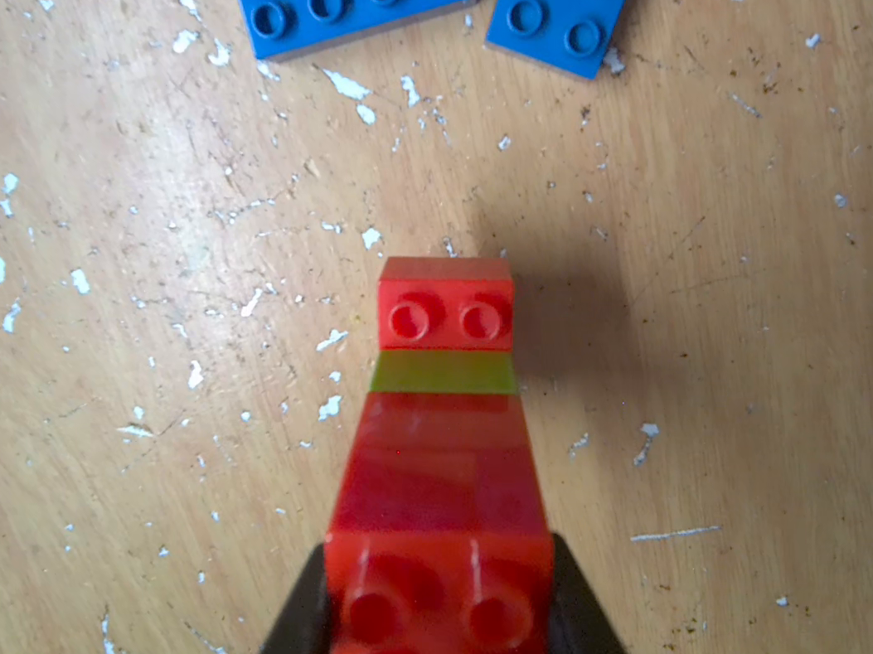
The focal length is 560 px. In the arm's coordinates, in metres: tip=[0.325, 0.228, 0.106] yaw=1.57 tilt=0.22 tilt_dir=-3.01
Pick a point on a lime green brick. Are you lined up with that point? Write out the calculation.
Lime green brick: at (467, 373)
Spot straight below the gripper: (422, 571)
Error right in the image ≈ 0.009 m
Error up in the image ≈ 0.022 m
Image right, in the arm's axes = (cos(yaw), sin(yaw)) = (cos(1.57), sin(1.57)) = (0.001, 1.000)
Image up, in the arm's axes = (-sin(yaw), cos(yaw)) = (-1.000, 0.001)
Move = error right × image right + error up × image up = 0.009 × (0.001, 1.000) + 0.022 × (-1.000, 0.001) = (-0.022, 0.009) m
New position = tip + move = (0.325, 0.228) + (-0.022, 0.009) = (0.303, 0.237) m
Distance to move = √((-0.022)² + 0.009²) = 0.024 m
Lined up (within 0.02 m)? 0.024 ≥ 0.02, so no
